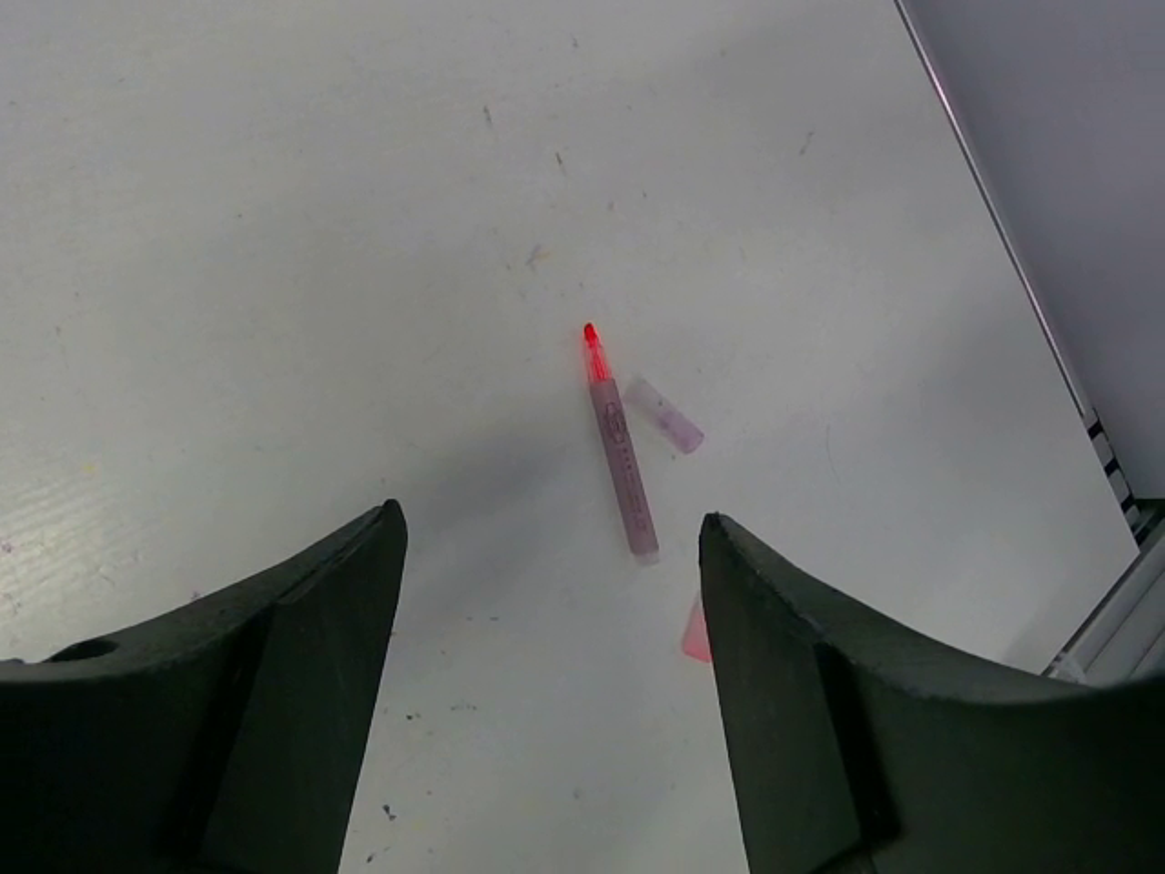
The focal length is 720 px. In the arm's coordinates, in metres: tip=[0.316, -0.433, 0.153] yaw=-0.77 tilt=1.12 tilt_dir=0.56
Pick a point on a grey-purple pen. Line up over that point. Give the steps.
Grey-purple pen: pixel (605, 392)
Spot straight below the gripper: (406, 545)
Gap right in the picture ≈ 0.080 m
Gap up in the picture ≈ 0.067 m
Picture right, in the arm's axes = (cos(yaw), sin(yaw)) = (cos(-0.77), sin(-0.77)) = (0.718, -0.696)
Picture up, in the arm's axes = (-sin(yaw), cos(yaw)) = (0.696, 0.718)
Move = gap right × picture right + gap up × picture up = 0.080 × (0.718, -0.696) + 0.067 × (0.696, 0.718) = (0.104, -0.008) m
Target = tip + move = (0.316, -0.433) + (0.104, -0.008) = (0.420, -0.441) m
Length of the move = √(0.104² + (-0.008)²) = 0.104 m
Lined up already (within 0.02 m)? 0.104 ≥ 0.02, so no
